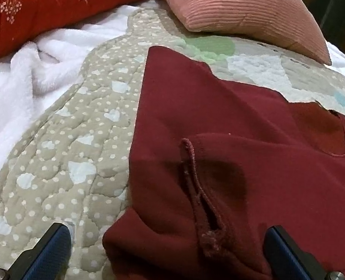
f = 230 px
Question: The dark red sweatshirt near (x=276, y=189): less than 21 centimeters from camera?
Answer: Yep

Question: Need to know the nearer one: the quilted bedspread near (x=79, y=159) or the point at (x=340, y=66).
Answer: quilted bedspread near (x=79, y=159)

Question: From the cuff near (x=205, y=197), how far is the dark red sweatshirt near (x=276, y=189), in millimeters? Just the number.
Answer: 45

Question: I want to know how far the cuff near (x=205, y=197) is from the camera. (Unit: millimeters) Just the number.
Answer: 104

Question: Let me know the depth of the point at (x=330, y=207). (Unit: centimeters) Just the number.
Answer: 11.9

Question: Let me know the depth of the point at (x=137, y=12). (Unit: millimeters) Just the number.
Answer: 363

